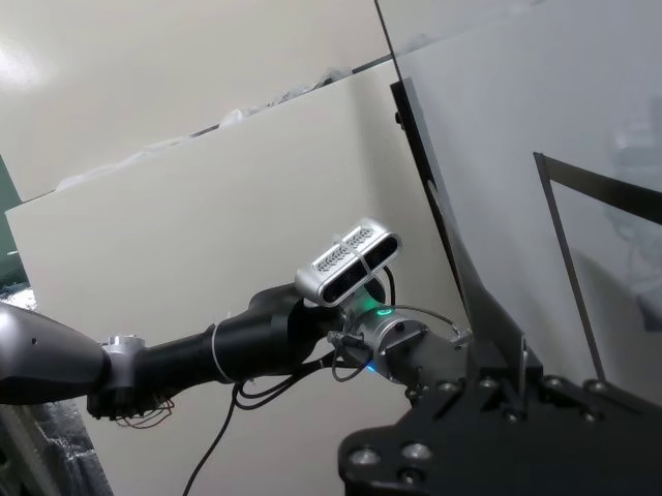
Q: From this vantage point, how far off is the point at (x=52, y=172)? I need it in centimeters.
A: 122.0 cm
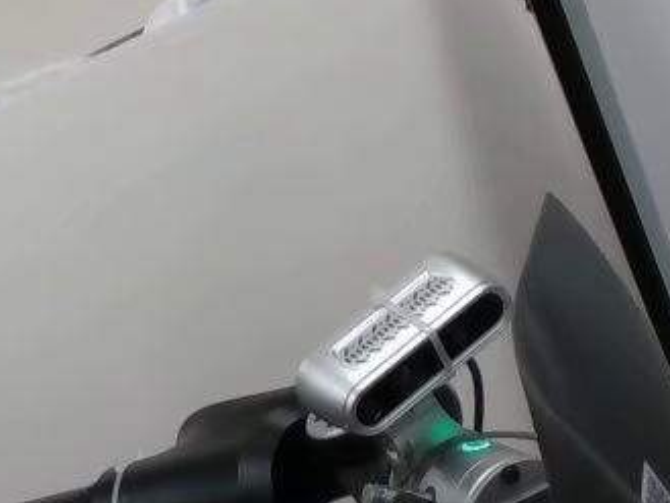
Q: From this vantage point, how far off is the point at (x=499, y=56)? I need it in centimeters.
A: 96.2 cm
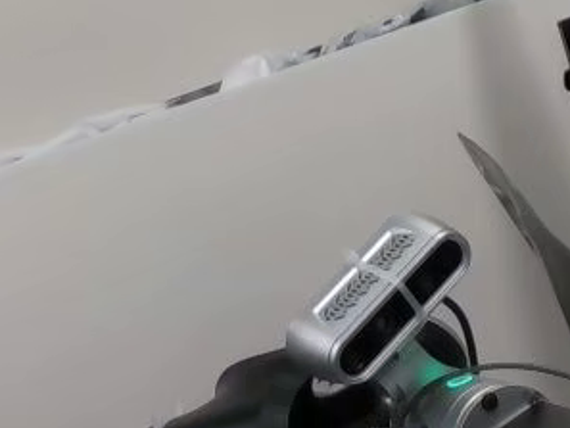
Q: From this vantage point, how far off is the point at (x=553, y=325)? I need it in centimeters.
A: 103.9 cm
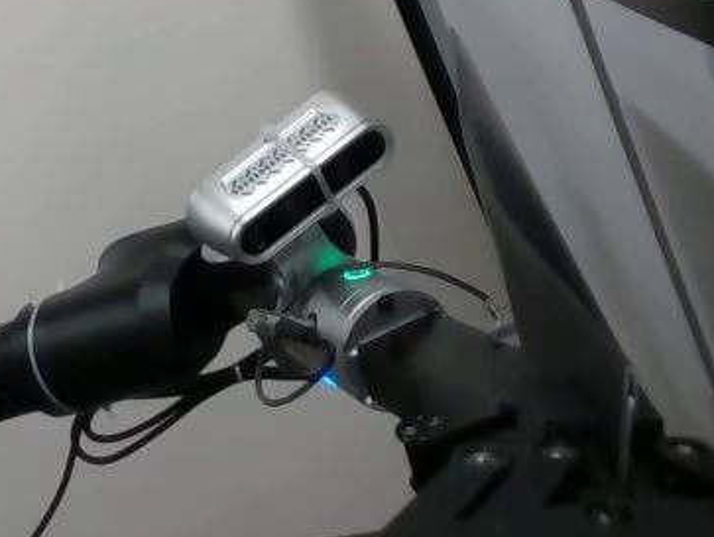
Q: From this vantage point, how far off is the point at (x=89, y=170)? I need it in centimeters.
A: 105.3 cm
